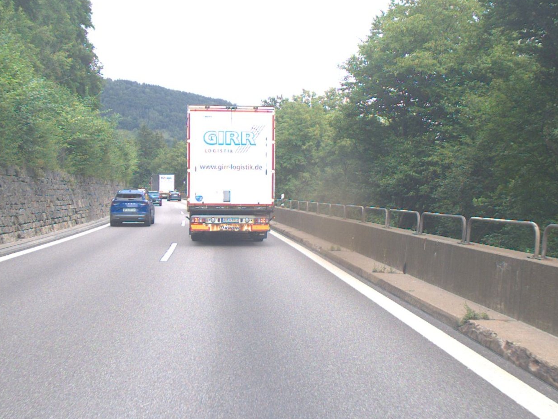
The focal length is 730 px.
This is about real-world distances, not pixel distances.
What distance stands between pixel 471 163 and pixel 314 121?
4001cm

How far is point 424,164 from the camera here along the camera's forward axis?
3090cm

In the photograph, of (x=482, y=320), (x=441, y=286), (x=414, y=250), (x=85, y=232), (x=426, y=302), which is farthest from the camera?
(x=85, y=232)

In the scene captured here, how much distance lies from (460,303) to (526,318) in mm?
1305

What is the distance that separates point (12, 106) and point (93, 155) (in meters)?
13.5

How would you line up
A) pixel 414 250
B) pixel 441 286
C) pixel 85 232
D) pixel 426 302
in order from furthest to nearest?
pixel 85 232 > pixel 414 250 > pixel 441 286 > pixel 426 302

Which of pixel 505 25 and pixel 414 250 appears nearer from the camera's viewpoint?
pixel 414 250

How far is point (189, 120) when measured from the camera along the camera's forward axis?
66.3 feet

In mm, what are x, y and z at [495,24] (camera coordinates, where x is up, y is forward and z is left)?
(4690, 19426, -5741)

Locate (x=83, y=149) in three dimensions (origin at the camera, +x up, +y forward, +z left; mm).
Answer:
(2842, 35535, 9671)

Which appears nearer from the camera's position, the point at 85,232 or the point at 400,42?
the point at 85,232

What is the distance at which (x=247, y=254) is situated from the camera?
1895 centimetres

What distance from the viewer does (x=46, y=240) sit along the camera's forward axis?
23.3m

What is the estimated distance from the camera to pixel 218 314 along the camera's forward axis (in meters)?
9.31

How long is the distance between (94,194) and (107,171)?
10.5 meters

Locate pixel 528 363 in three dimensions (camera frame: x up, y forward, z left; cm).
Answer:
(-133, 674, -227)

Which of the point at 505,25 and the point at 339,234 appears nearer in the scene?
the point at 505,25

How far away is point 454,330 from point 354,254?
9253 millimetres

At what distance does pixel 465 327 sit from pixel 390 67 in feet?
77.5

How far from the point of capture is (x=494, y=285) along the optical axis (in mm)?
9561

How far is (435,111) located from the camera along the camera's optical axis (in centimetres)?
3000

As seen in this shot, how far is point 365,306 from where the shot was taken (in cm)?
1035

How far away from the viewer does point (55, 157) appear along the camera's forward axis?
28.2 m
